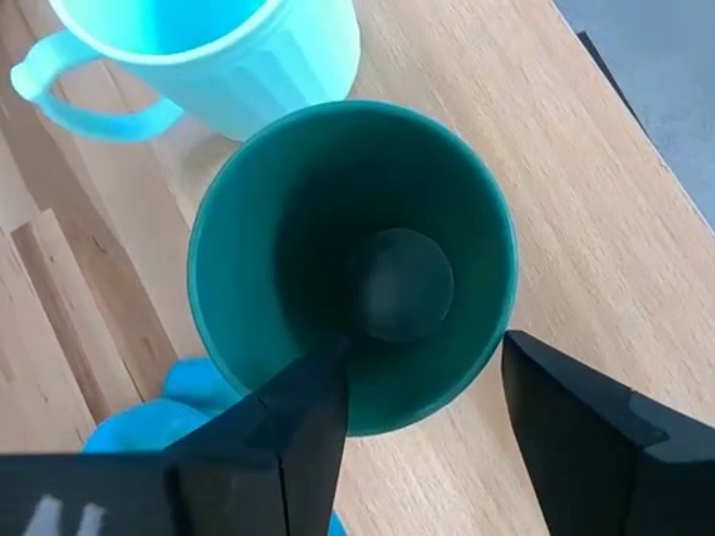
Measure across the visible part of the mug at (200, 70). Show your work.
Physical span ≈ 12.1 cm
Edges: (12, 70), (356, 70)
Apparent span = 356 - 12 = 344 px
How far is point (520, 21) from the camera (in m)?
0.213
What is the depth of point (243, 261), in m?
0.134
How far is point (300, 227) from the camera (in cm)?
15.8
